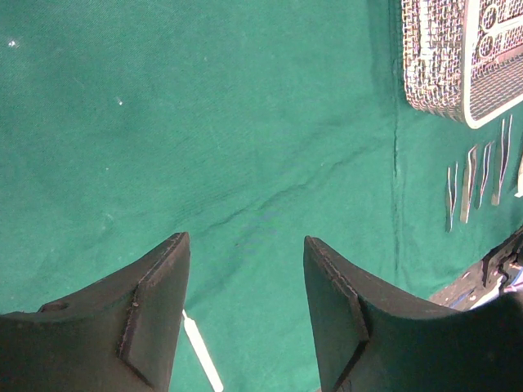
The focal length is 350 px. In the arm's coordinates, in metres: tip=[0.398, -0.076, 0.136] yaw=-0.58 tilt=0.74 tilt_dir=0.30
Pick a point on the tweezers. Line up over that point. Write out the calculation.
Tweezers: pixel (468, 175)
Spot straight below the gripper: (162, 176)
Gap right in the image ≈ 0.394 m
Gap up in the image ≈ -0.053 m
Image right, in the arm's axes = (cos(yaw), sin(yaw)) = (cos(-0.58), sin(-0.58)) = (0.836, -0.548)
Image up, in the arm's axes = (-sin(yaw), cos(yaw)) = (0.548, 0.836)
Move = gap right × image right + gap up × image up = 0.394 × (0.836, -0.548) + (-0.053) × (0.548, 0.836) = (0.300, -0.260) m
Target = tip + move = (0.398, -0.076) + (0.300, -0.260) = (0.698, -0.336) m
Distance to move = √(0.300² + (-0.260)²) = 0.397 m
Lined up before the move (within 0.02 m)? 0.397 ≥ 0.02, so no
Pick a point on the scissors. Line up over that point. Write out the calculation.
Scissors: pixel (494, 28)
Spot straight below the gripper: (162, 176)
Gap right in the image ≈ 0.367 m
Gap up in the image ≈ 0.116 m
Image right, in the arm's axes = (cos(yaw), sin(yaw)) = (cos(-0.58), sin(-0.58)) = (0.836, -0.548)
Image up, in the arm's axes = (-sin(yaw), cos(yaw)) = (0.548, 0.836)
Move = gap right × image right + gap up × image up = 0.367 × (0.836, -0.548) + 0.116 × (0.548, 0.836) = (0.370, -0.104) m
Target = tip + move = (0.398, -0.076) + (0.370, -0.104) = (0.768, -0.180) m
Distance to move = √(0.370² + (-0.104)²) = 0.384 m
Lined up before the move (within 0.02 m)? 0.384 ≥ 0.02, so no
